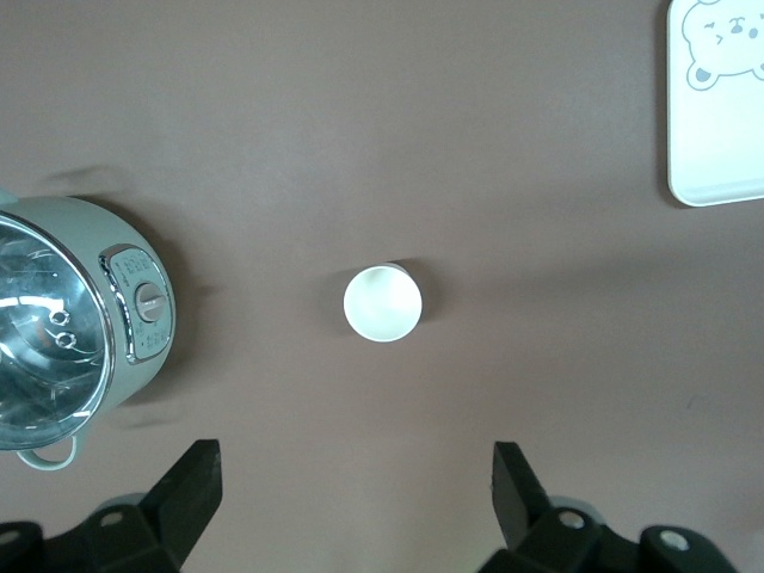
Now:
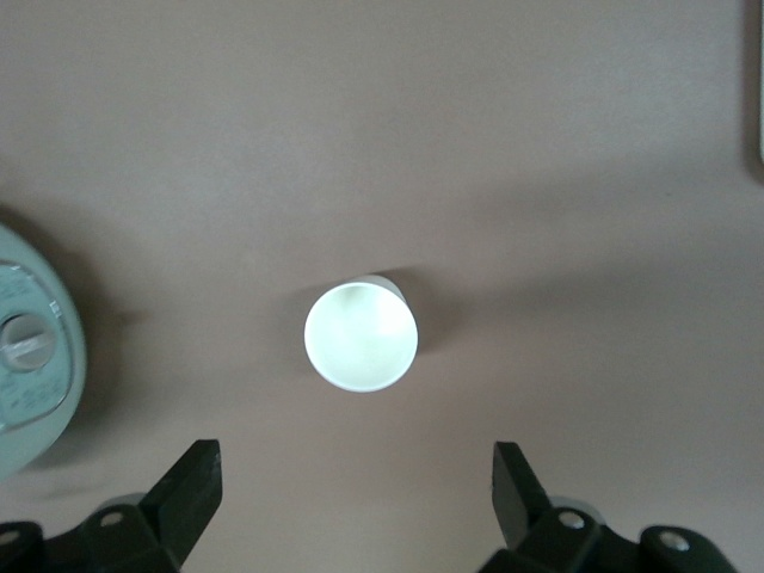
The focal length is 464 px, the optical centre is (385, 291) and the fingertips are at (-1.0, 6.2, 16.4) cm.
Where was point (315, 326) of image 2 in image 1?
[350, 298]
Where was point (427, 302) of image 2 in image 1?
[429, 283]
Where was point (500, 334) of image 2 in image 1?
[482, 309]
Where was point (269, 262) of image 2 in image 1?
[313, 251]
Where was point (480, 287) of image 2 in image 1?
[467, 274]
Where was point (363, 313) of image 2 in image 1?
[382, 290]
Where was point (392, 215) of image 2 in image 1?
[404, 219]
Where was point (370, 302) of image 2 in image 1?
[387, 282]
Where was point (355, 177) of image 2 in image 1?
[379, 191]
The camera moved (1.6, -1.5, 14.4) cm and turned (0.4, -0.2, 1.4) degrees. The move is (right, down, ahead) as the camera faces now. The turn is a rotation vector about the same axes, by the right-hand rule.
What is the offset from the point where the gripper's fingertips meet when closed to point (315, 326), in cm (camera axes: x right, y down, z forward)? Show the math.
Match in image 1: (350, 298)
Lens distortion: small
With the camera's turn undone = (350, 298) rotated by (-0.4, 0.2, -1.4) degrees = (352, 302)
Shift in x = 352 - 315 = 37 px
Pixels from centre = 352 - 385 = -33 px
Depth = (focal length · move right - pixels from centre · move ahead) / shift = (464 · 1.6 - (-33) · 14.4) / 37 = (742.4 - (-475.2)) / 37 = 1217.6 / 37 = 32.9 cm
Right of the camera = (x - centre x) · depth / focal length = (315 - 385) · 32.9 / 464 = -5.0 cm
Down from the camera = (y - centre y) · depth / focal length = (326 - 291) · 32.9 / 464 = 2.5 cm
Offset = (right, down, depth) - fingertips = (-5.0, 2.5, 32.9) - (-1.0, 6.2, 16.4) = (-4.0, -3.7, 16.5) cm
Between the fingers? no
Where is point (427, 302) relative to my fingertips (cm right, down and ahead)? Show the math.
Match in image 1: (429, 283)
Lens distortion: small, but the point shifts too little to triangulate reliably
Depth ≈ 39.2 cm
Right of the camera = (x - centre x) · depth / focal length = (427 - 385) · 39.2 / 464 = 3.5 cm
Down from the camera = (y - centre y) · depth / focal length = (302 - 291) · 39.2 / 464 = 0.9 cm
Offset = (right, down, depth) - fingertips = (3.5, 0.9, 39.2) - (-1.0, 6.2, 16.4) = (4.5, -5.3, 22.8) cm
Between the fingers? no
